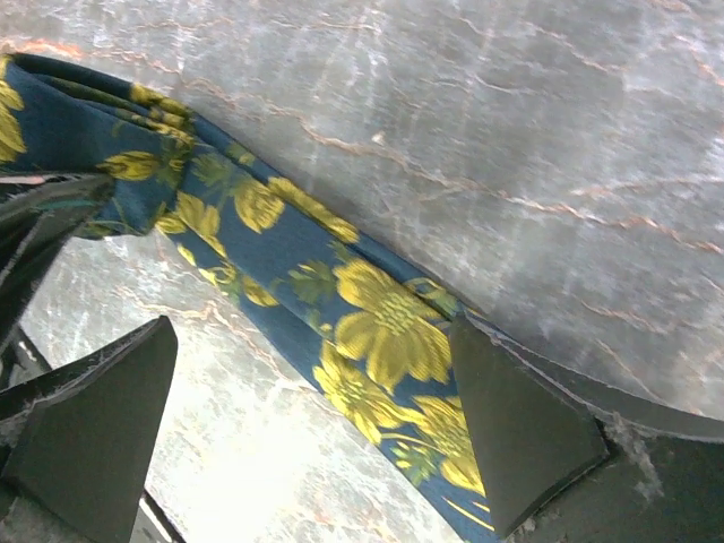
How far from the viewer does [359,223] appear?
181 millimetres

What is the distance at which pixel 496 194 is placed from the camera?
6.30 inches

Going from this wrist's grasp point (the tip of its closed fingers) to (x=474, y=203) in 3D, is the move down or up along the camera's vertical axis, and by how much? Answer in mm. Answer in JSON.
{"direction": "up", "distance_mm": 39}

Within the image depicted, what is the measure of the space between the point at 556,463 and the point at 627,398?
18 millimetres

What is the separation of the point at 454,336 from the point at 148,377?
0.09 metres

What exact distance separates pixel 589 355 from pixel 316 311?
0.296 feet

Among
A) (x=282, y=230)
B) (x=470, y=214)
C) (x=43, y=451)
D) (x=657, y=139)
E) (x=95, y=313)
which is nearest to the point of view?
(x=43, y=451)

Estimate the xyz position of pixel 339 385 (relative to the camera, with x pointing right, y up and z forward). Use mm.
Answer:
(-9, -42, 182)

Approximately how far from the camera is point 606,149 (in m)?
0.15

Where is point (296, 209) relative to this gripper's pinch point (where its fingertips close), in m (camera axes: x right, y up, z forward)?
(-0.009, 0.040, 0.034)

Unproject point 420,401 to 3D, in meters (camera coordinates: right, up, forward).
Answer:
(0.019, -0.043, 0.166)

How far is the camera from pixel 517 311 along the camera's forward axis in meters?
0.16

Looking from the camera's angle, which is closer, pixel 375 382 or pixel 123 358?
pixel 123 358

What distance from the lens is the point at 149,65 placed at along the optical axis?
0.22 m

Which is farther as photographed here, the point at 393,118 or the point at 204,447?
the point at 204,447

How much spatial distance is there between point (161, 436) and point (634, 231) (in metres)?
0.22

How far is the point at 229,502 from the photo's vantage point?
0.722 feet

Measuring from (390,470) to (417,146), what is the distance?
0.12m

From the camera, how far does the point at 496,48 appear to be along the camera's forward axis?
156 mm

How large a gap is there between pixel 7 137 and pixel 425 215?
0.453 ft

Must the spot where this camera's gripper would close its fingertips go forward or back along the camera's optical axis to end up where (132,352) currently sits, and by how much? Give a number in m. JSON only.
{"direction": "back", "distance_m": 0.038}

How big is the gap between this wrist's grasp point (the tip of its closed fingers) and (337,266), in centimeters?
3.5

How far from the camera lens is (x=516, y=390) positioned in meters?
0.10

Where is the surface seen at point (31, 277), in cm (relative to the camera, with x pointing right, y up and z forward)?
(-11.4, -0.2, 15.8)

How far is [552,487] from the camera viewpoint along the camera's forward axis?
0.294ft

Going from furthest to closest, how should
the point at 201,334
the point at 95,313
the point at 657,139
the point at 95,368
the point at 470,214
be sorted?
the point at 95,313 > the point at 201,334 > the point at 470,214 > the point at 657,139 > the point at 95,368

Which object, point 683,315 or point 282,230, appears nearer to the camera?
point 683,315
